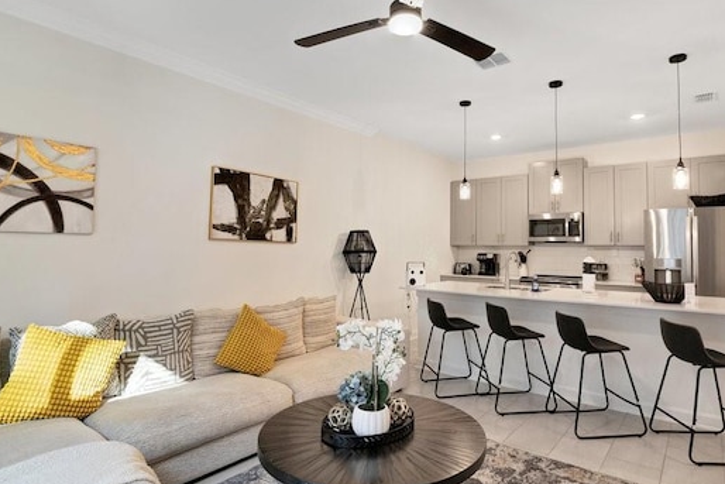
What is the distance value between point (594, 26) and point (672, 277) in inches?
101

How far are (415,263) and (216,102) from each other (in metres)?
3.30

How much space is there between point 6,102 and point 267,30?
5.37 ft

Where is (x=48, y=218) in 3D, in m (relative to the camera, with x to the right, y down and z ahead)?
(-1.99, -0.16, 2.88)

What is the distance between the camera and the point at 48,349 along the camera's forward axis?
8.18ft

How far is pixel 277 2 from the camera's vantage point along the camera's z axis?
8.58 ft

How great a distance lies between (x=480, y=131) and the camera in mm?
5187

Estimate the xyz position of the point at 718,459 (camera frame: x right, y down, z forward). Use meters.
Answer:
(2.31, 1.41, 2.64)

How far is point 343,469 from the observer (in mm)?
1766

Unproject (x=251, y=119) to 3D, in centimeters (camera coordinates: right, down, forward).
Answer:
(-101, -114, 399)

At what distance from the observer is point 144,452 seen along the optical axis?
2306 mm

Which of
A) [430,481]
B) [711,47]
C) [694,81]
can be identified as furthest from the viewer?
[694,81]

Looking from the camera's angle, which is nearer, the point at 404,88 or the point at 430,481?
the point at 430,481

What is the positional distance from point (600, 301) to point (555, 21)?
219 centimetres

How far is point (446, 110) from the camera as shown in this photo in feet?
14.8

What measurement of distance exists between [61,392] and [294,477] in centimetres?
153

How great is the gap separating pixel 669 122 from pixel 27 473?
19.1 feet

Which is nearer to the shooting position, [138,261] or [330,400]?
[330,400]

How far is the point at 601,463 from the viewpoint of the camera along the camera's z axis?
2646 mm

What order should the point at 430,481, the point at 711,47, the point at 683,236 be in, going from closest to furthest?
the point at 430,481 → the point at 711,47 → the point at 683,236

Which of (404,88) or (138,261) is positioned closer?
(138,261)

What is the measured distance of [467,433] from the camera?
6.74 feet

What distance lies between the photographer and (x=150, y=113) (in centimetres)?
332
